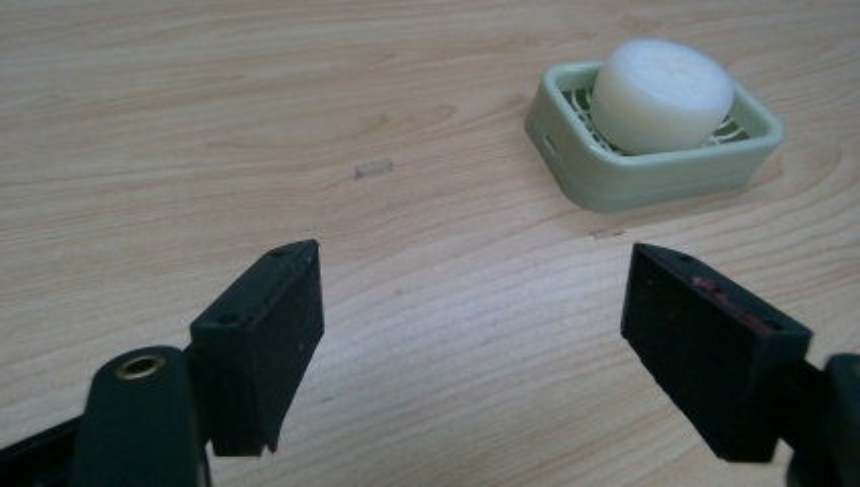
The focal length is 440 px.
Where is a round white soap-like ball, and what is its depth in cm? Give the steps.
Pixel: (664, 90)
Opposite edges: (597, 79), (720, 120)
Apparent size = √((720 − 597)² + (120 − 79)²) = 130 px
Real size ≈ 6.3 cm
Depth = focal length × real size / apparent size = 440 × 6.3 / 130 = 21.3 cm
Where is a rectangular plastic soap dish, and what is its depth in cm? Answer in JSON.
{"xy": [611, 179], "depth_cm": 21.6}
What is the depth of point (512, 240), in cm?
21.6
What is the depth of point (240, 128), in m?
0.242
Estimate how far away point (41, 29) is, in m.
0.275
